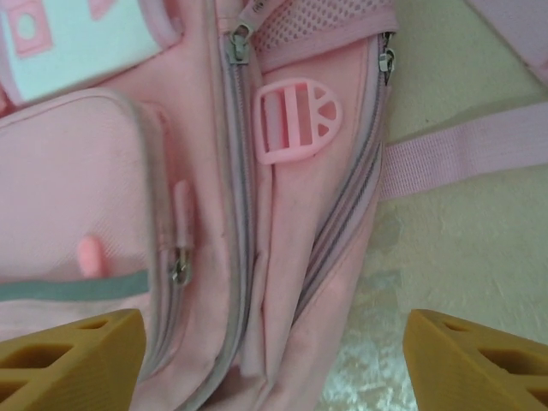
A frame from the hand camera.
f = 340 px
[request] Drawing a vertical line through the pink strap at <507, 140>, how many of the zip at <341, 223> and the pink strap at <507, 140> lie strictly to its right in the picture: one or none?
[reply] None
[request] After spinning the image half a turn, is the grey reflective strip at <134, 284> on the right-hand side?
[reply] Yes
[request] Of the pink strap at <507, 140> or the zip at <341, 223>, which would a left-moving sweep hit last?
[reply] The zip
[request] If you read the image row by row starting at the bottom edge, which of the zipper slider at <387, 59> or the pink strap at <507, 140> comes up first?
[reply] The pink strap
